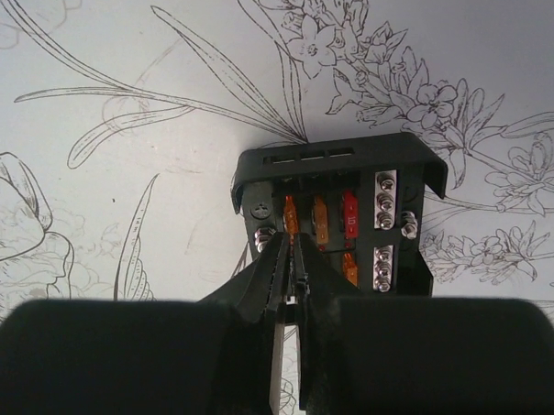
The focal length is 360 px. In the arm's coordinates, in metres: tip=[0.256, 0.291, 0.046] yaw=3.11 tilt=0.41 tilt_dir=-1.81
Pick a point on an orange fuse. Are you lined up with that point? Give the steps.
Orange fuse: at (321, 213)
Spot straight below the gripper: (281, 224)
Offset right in the picture ≈ 0.018 m
Offset up in the picture ≈ 0.007 m
Picture right, in the arm's axes = (cos(yaw), sin(yaw)) = (cos(3.11), sin(3.11)) = (-1.000, 0.032)
Picture up, in the arm's axes = (-sin(yaw), cos(yaw)) = (-0.032, -1.000)
Move = offset right × picture right + offset up × picture up = 0.018 × (-1.000, 0.032) + 0.007 × (-0.032, -1.000) = (-0.018, -0.006) m
Goal = tip + move = (0.256, 0.291) + (-0.018, -0.006) = (0.238, 0.285) m
Length of the move = √((-0.018)² + (-0.006)²) = 0.019 m
Lined up (within 0.02 m)? 0.019 < 0.02, so yes
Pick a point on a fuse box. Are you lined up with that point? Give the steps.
Fuse box: at (351, 192)
Spot straight below the gripper: (281, 224)
Offset right in the picture ≈ 0.031 m
Offset up in the picture ≈ 0.015 m
Picture right, in the arm's axes = (cos(yaw), sin(yaw)) = (cos(3.11), sin(3.11)) = (-1.000, 0.032)
Picture up, in the arm's axes = (-sin(yaw), cos(yaw)) = (-0.032, -1.000)
Move = offset right × picture right + offset up × picture up = 0.031 × (-1.000, 0.032) + 0.015 × (-0.032, -1.000) = (-0.031, -0.014) m
Goal = tip + move = (0.256, 0.291) + (-0.031, -0.014) = (0.225, 0.277) m
Length of the move = √((-0.031)² + (-0.014)²) = 0.034 m
Lined up (within 0.02 m)? 0.034 ≥ 0.02, so no
